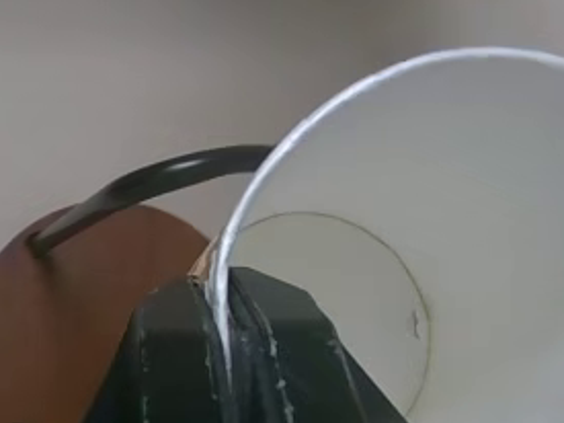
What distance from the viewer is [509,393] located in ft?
0.496

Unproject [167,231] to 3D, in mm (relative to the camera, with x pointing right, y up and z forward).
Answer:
(-42, -7, 293)

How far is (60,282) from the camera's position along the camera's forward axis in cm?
27.1

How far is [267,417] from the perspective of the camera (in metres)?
0.070

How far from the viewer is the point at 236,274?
0.088m

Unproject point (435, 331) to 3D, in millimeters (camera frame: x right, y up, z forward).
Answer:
(31, -25, 173)

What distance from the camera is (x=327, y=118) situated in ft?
0.318

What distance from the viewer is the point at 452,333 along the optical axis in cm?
16.9

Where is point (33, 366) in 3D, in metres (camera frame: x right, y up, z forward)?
(-0.083, -0.052, 0.263)

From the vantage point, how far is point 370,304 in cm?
18.2

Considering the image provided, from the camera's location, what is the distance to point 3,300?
0.857ft

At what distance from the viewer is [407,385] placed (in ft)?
0.577
